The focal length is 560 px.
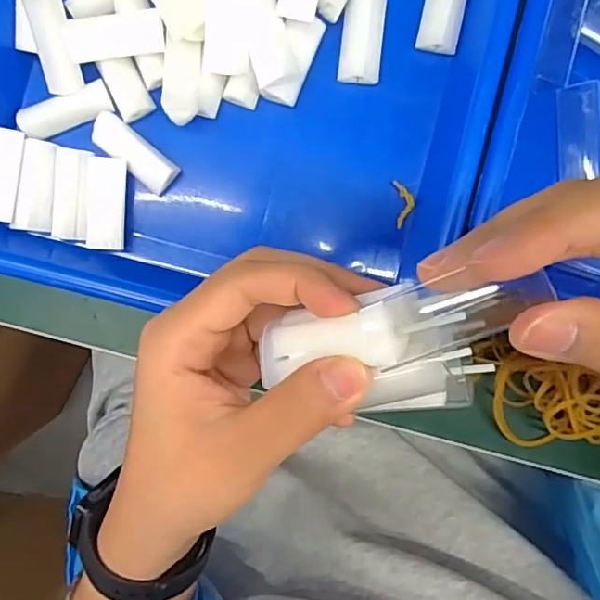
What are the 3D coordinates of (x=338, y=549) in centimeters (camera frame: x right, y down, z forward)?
(2.1, 13.6, 32.3)

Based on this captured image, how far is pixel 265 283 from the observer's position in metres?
0.184

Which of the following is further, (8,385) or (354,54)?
(8,385)

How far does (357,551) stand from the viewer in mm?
317

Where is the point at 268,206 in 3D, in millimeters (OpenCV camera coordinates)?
(-17, -50, 291)

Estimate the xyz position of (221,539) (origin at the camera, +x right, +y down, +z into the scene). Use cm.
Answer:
(-5.3, 15.7, 38.1)

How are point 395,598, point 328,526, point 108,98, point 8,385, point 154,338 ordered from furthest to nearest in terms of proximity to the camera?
1. point 8,385
2. point 328,526
3. point 395,598
4. point 108,98
5. point 154,338

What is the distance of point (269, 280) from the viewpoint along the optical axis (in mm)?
184

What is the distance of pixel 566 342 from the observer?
6.07 inches

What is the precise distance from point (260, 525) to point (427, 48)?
304mm

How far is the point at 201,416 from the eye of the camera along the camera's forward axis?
0.638 feet

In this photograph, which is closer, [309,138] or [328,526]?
[309,138]

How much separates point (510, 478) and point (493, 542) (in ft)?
0.435

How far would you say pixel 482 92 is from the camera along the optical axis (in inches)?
10.69

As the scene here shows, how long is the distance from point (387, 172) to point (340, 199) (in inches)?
1.11

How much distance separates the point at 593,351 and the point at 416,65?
0.193m

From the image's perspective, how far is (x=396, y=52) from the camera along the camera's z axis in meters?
0.287

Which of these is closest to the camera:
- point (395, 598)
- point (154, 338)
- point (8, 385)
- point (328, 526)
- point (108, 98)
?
point (154, 338)

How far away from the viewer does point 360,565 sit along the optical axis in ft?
1.035

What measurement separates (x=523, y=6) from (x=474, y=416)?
0.696ft

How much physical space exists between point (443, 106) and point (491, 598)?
9.44 inches

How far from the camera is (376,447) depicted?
0.388 meters
